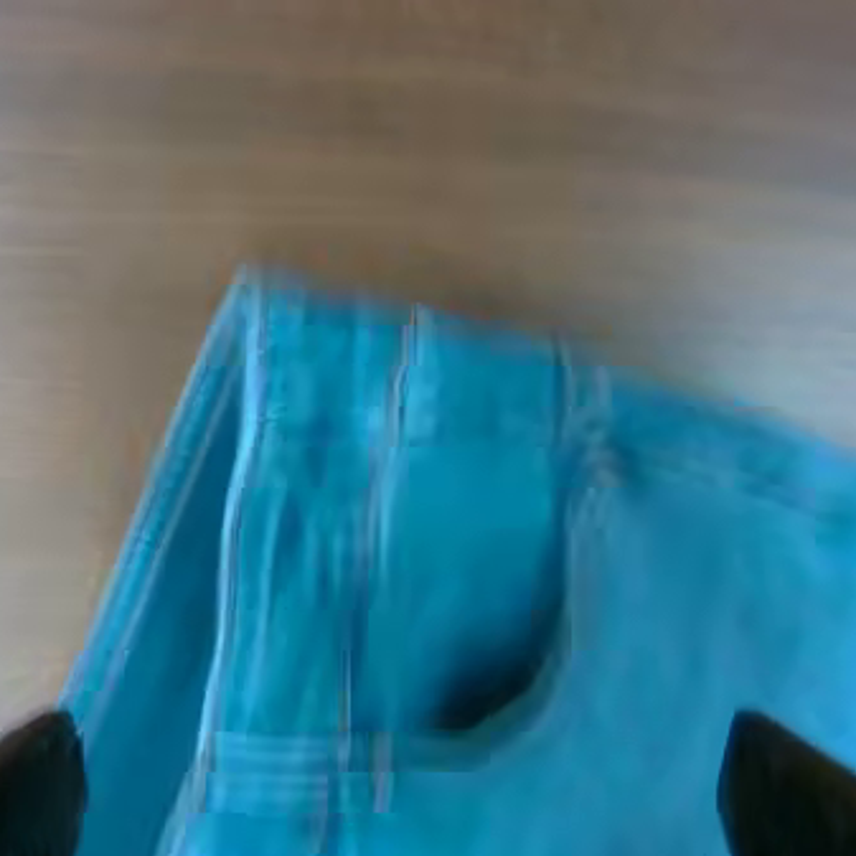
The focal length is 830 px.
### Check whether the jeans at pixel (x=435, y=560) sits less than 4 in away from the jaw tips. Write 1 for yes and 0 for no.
0

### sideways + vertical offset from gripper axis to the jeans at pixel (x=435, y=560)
0.3 in to the right, 2.0 in down

